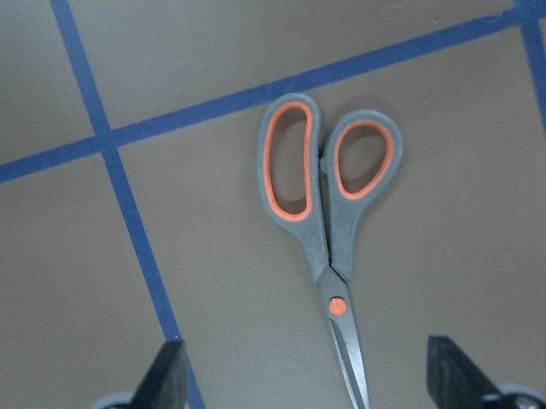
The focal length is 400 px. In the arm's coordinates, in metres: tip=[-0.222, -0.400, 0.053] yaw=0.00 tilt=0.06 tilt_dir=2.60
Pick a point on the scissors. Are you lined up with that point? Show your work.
Scissors: at (328, 255)
Spot straight below the gripper: (303, 295)
Error right in the image: about 0.015 m
Error up in the image: about 0.026 m
Image right, in the arm's axes = (cos(yaw), sin(yaw)) = (cos(0.00), sin(0.00)) = (1.000, 0.000)
Image up, in the arm's axes = (-sin(yaw), cos(yaw)) = (0.000, 1.000)
Move = error right * image right + error up * image up = 0.015 * (1.000, 0.000) + 0.026 * (0.000, 1.000) = (0.015, 0.026) m
Target = tip + move = (-0.222, -0.400) + (0.015, 0.026) = (-0.207, -0.374) m
Distance to move = sqrt(0.015^2 + 0.026^2) = 0.030 m
Lined up (within 0.02 m)? 0.030 >= 0.02, so no
